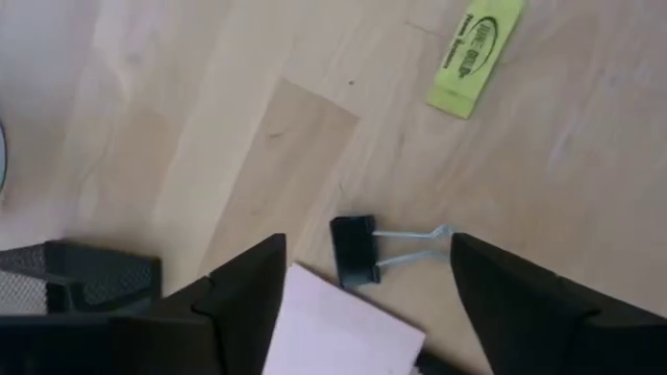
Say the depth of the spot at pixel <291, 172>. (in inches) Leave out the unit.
7.1
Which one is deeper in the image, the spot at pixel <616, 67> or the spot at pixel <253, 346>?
spot at pixel <616, 67>
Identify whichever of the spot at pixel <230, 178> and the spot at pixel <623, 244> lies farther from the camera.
spot at pixel <230, 178>
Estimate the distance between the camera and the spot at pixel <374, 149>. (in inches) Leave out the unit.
6.4
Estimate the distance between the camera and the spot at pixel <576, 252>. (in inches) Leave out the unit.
5.5
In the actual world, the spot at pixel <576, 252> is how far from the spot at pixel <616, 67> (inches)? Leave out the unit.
2.9
